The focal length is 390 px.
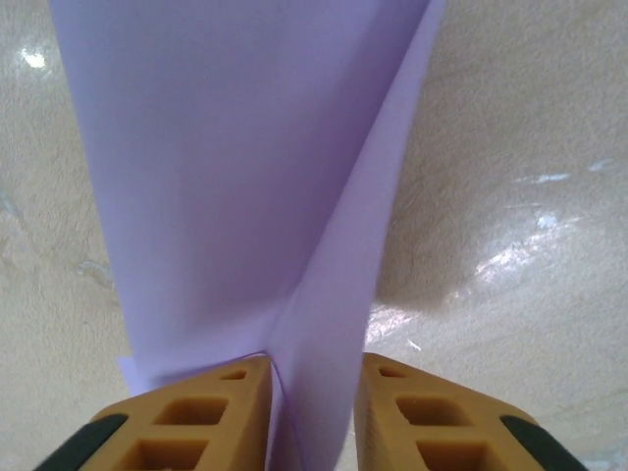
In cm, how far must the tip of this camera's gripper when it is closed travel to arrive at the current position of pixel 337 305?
1.8

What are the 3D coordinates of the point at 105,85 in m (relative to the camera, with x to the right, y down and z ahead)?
(-0.054, -0.038, 0.100)

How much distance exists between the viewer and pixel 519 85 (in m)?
0.083

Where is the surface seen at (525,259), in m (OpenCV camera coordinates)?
(0.054, 0.007, 0.097)

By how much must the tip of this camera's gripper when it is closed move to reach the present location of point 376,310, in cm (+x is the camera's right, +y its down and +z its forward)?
(1.8, -1.2, 1.6)

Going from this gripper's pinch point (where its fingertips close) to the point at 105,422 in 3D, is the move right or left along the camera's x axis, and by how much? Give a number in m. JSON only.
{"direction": "left", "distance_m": 0.034}

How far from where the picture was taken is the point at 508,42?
81mm

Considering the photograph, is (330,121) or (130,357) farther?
(130,357)

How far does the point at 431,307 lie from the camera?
0.106 m

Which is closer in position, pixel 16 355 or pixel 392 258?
pixel 392 258

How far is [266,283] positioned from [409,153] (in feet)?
0.176

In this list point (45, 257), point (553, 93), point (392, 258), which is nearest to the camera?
point (553, 93)

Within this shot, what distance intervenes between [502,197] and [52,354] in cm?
15.9

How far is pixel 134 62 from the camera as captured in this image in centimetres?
9.6

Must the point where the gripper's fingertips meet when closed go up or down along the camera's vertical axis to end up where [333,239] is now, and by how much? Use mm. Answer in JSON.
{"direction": "up", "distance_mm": 32}

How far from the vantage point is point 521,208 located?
0.092 meters

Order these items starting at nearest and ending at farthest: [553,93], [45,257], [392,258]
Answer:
[553,93]
[392,258]
[45,257]

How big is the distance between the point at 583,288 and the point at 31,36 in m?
0.156

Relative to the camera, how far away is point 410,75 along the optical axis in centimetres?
8.6

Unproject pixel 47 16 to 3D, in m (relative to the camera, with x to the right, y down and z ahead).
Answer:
(-0.067, -0.055, 0.097)

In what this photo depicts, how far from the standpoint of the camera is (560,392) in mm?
108

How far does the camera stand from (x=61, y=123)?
0.107 metres

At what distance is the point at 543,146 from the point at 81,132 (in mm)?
119

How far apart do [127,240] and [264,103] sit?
6.0 cm

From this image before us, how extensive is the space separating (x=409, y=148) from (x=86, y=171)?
0.091 metres

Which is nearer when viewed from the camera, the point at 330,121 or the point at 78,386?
the point at 330,121

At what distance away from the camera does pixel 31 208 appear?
120 millimetres
